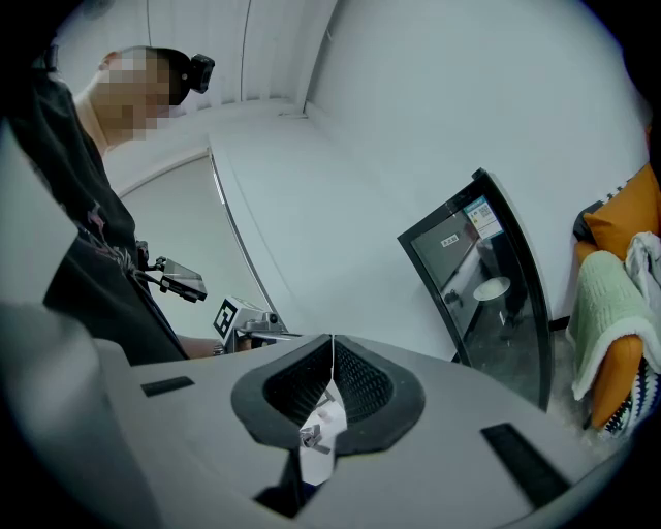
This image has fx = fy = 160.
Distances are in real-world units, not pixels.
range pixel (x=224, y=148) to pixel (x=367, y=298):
62 inches
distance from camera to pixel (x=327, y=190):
40 inches
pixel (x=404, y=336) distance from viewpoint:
32 inches
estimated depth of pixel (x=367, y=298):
33 inches
